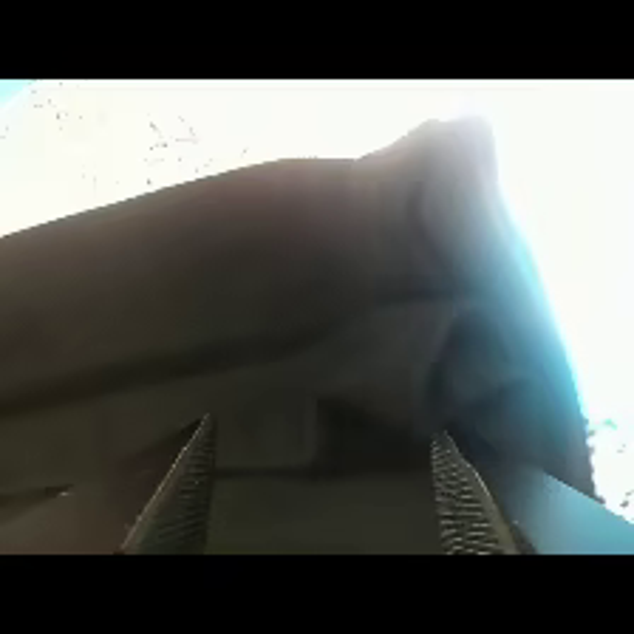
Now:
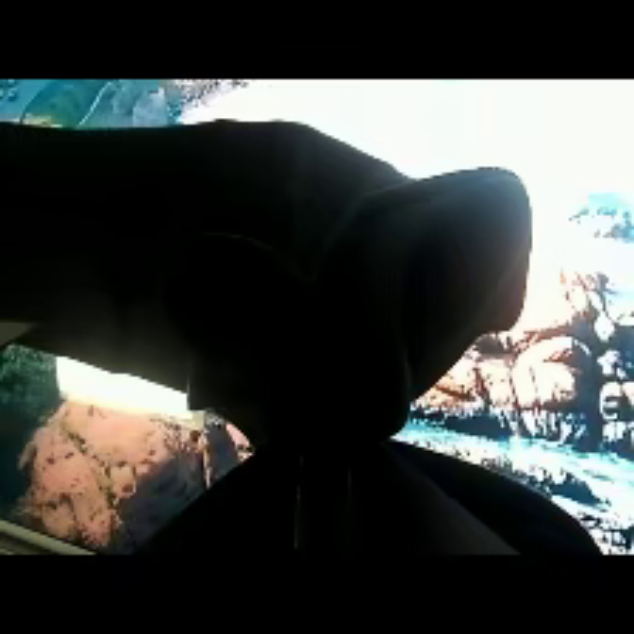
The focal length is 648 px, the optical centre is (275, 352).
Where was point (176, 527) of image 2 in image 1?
on the gripper
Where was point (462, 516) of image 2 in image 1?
on the gripper
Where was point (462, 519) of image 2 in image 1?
on the gripper
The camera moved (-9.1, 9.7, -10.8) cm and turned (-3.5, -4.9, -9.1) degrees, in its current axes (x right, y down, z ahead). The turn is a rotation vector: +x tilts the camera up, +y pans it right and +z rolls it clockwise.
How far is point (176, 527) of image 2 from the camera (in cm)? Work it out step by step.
In image 1: it moves with the camera, so can't triangulate
Estimated depth ~ 10.5 cm
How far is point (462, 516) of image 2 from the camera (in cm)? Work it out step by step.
In image 1: it moves with the camera, so can't triangulate
Estimated depth ~ 10.8 cm
